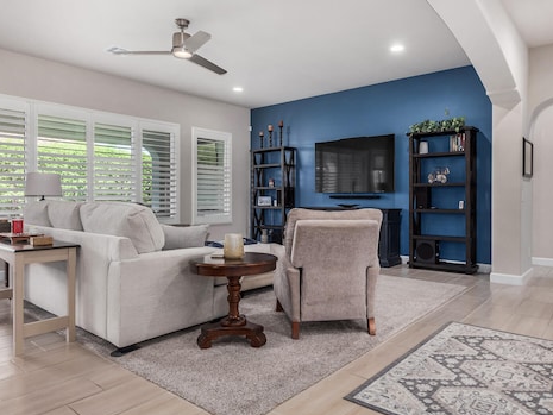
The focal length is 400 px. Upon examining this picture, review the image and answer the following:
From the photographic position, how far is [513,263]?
4.50 meters

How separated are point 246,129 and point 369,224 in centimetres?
586

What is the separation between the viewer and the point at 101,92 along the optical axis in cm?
611

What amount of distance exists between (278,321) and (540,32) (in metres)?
4.30

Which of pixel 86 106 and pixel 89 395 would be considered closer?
pixel 89 395

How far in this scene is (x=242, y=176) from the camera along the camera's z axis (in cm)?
811

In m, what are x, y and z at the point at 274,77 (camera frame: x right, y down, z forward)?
(-0.02, -1.99, 6.16)

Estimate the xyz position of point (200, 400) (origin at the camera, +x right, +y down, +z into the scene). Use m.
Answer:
(-0.37, 0.96, 2.08)

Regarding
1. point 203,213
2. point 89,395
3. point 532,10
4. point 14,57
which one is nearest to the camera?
point 89,395

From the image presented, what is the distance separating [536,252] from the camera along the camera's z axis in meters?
5.61

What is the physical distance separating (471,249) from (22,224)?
4912mm

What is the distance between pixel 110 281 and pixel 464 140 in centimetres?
455

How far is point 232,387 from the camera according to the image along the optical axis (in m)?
2.20

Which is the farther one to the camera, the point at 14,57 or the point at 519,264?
the point at 14,57

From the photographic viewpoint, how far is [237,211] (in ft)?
26.3

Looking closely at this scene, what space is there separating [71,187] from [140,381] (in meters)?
4.20

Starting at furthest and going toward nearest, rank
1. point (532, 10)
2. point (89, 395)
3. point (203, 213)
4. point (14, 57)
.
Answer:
point (203, 213) > point (14, 57) > point (532, 10) > point (89, 395)

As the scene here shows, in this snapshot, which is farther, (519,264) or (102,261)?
(519,264)

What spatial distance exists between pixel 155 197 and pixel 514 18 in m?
5.54

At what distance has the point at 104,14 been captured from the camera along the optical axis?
4.14 meters

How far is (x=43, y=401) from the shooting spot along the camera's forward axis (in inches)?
84.2

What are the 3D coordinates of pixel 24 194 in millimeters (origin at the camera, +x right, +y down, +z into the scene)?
(-2987, -162, 5089)

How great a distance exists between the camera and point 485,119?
5.29m
